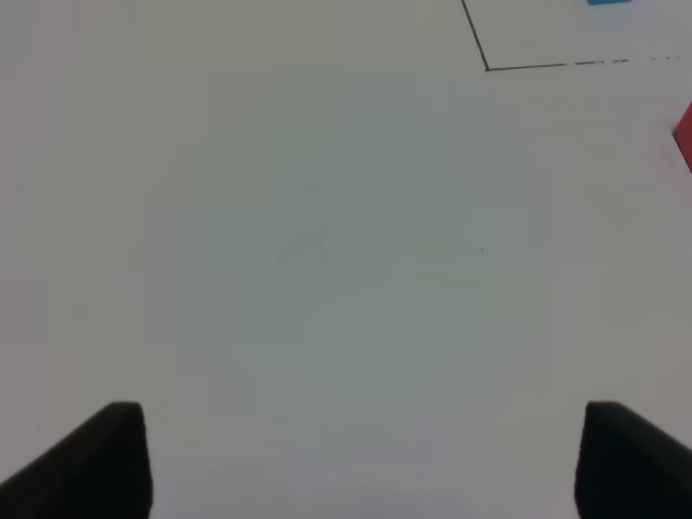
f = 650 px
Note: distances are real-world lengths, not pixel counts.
[INFO] dist pixel (549, 160) to pixel (220, 48): 263 millimetres
[INFO] depth reading for pixel (220, 48): 511 millimetres
[INFO] true distance pixel (356, 258) to pixel (279, 473): 135 millimetres
